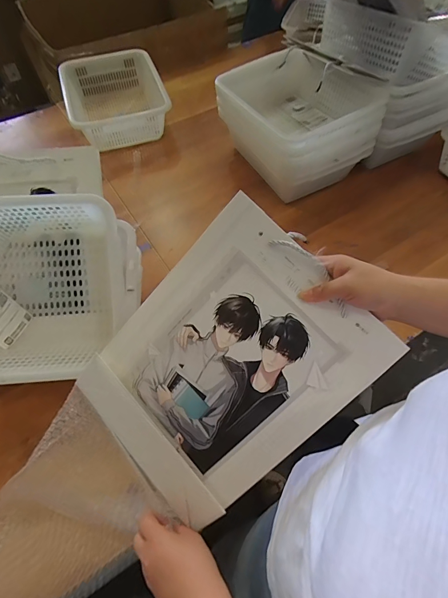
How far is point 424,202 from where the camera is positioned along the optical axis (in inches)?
33.93

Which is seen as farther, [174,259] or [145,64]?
[145,64]

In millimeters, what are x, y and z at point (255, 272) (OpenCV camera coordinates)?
(38, -31, 411)

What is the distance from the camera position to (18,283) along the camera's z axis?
1.922 feet

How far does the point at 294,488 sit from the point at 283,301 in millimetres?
233

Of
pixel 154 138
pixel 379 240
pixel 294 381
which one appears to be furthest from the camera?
pixel 154 138

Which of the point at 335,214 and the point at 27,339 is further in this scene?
the point at 335,214

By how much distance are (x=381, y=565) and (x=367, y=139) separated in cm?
81.8

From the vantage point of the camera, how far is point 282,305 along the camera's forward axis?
403 mm

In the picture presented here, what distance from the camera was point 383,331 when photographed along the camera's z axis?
0.370m

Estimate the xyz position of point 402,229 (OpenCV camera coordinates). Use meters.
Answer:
(0.436, -0.169, 0.834)

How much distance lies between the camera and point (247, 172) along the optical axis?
91.2 centimetres

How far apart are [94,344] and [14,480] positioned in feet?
0.725

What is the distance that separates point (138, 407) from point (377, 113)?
2.500 ft

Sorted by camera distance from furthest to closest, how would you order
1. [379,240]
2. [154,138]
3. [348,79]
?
1. [154,138]
2. [379,240]
3. [348,79]

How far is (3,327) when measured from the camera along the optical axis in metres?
0.580

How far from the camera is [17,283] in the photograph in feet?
1.921

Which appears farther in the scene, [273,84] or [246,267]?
[273,84]

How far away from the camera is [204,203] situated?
34.60 inches

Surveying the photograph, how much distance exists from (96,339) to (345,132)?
64.8cm

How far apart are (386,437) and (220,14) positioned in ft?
4.451

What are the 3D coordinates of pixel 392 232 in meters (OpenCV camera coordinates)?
(0.411, -0.160, 0.832)

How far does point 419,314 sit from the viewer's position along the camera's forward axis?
0.357 meters
